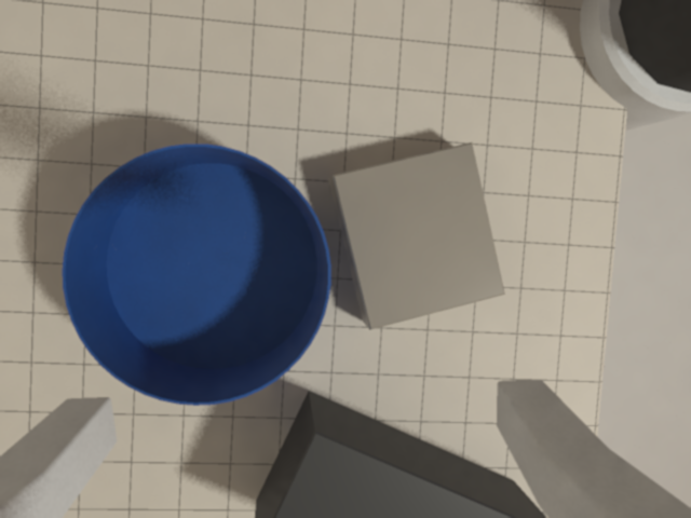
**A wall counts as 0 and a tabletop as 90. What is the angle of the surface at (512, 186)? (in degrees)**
90

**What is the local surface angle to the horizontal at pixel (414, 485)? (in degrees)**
0

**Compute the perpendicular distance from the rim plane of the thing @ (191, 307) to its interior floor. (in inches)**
1.7

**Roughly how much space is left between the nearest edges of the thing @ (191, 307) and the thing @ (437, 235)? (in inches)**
0.5

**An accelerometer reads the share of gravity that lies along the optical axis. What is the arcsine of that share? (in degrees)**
83

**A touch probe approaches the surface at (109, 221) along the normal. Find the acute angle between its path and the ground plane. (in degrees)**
4

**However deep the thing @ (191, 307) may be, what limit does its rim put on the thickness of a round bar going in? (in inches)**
3.9

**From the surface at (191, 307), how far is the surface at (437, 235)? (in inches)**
4.6

